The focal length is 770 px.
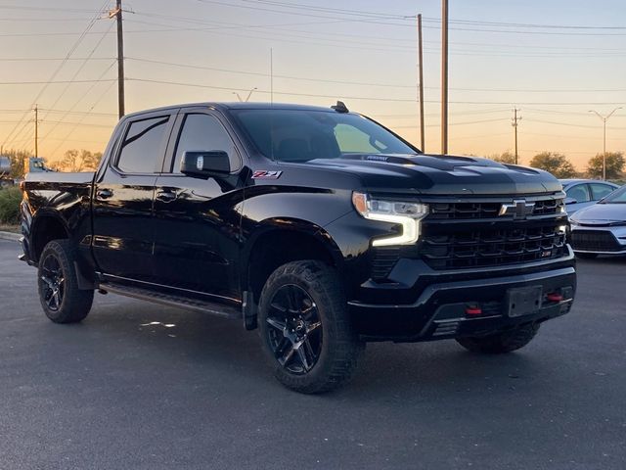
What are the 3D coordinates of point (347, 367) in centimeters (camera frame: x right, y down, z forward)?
(22, 82, 478)

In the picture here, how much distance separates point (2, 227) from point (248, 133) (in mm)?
20410

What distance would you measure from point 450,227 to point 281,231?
1.15 metres

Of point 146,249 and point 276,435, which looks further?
point 146,249

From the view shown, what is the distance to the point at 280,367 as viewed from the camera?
16.8ft

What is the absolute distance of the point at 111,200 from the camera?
21.8 ft

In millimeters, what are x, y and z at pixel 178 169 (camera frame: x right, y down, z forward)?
(-1057, -511, 6055)

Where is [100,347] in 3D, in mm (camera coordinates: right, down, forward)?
(-1815, 955, 6574)

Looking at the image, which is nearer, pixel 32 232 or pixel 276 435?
pixel 276 435

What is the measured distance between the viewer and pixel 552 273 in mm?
5059

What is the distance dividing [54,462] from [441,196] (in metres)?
2.57

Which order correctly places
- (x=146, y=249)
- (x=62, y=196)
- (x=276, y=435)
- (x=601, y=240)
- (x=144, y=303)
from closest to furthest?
(x=276, y=435) < (x=146, y=249) < (x=62, y=196) < (x=144, y=303) < (x=601, y=240)

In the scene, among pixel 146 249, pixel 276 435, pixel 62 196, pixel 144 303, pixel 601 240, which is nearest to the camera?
pixel 276 435

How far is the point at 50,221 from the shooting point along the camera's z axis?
308 inches

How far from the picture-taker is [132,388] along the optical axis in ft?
17.3

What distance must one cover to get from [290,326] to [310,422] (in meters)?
0.80

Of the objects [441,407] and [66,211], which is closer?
[441,407]

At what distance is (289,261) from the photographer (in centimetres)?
531

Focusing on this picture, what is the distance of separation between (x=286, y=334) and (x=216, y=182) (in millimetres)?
1232

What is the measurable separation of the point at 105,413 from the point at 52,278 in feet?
10.9

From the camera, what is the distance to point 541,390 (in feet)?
16.7

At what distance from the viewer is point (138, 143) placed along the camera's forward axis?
22.1 feet

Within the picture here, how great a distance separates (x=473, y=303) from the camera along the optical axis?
4.60m
